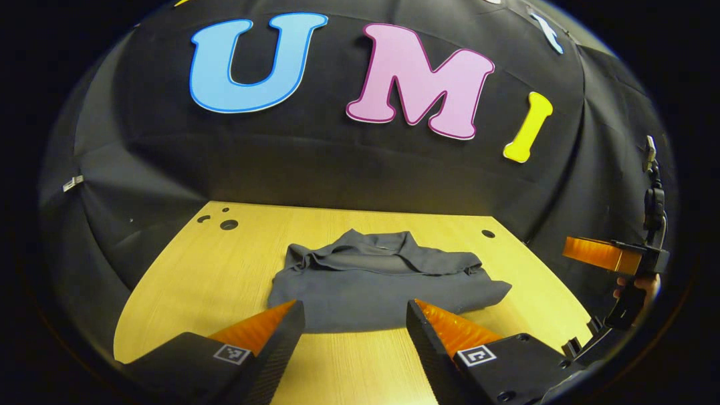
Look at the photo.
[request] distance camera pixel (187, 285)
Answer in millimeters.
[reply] Maybe 296 millimeters.
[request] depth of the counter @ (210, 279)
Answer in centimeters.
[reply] Approximately 33.4 centimeters.
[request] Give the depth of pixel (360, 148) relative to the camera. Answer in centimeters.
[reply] Pixel (360, 148) sits about 52.8 centimeters away.
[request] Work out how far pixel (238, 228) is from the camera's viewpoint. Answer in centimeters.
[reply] 51.2 centimeters from the camera.
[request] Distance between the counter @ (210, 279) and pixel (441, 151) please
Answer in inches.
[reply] About 26.0 inches apart.
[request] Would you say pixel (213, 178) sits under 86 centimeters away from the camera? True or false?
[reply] True
